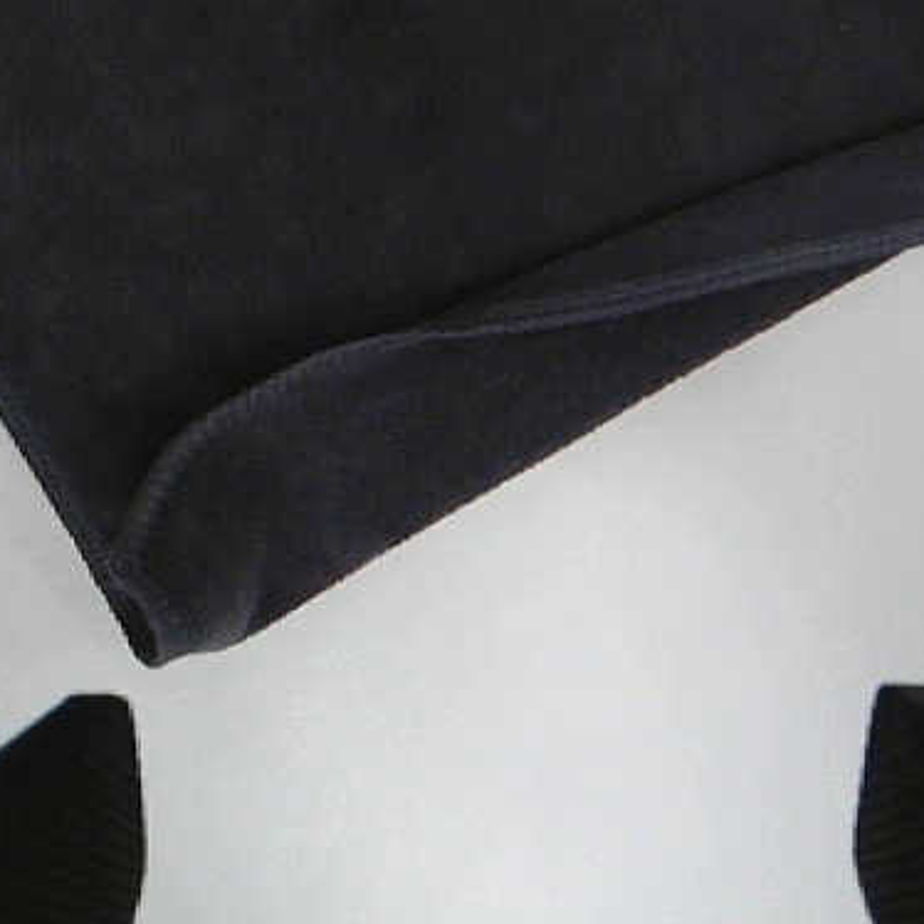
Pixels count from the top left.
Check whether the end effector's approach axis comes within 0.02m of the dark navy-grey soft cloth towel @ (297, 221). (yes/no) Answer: No
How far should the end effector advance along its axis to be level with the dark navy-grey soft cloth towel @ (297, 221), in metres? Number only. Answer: 0.169
